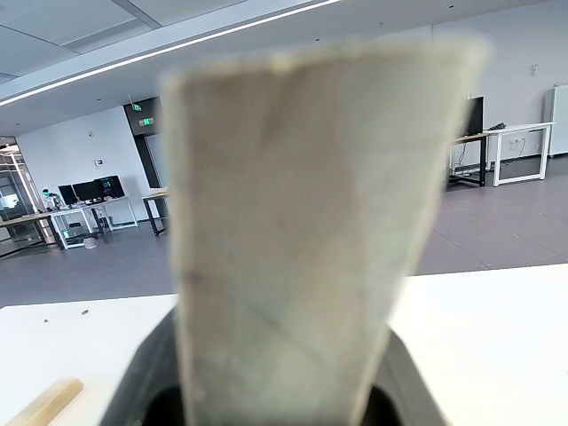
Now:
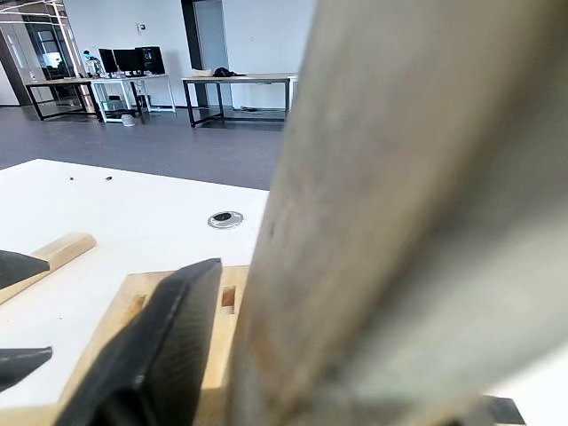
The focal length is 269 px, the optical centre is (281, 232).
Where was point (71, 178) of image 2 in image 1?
[45, 320]
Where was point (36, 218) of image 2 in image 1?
[15, 371]
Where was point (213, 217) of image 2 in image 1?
hidden
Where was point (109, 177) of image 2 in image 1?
[85, 311]
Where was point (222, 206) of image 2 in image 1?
hidden
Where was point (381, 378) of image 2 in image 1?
out of view
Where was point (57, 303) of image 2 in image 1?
out of view
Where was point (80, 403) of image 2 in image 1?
on the gripper
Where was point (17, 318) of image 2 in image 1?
out of view
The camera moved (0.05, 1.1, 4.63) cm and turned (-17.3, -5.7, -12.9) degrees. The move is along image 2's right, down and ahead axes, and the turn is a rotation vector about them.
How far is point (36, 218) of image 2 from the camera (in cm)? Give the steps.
Match in image 1: (15, 371)
Lens distortion: too large to triangulate
Depth by eye ≈ 41.1 cm
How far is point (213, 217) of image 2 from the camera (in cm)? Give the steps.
Match in image 1: hidden, so can't triangulate
Depth by eye ≈ 37.8 cm
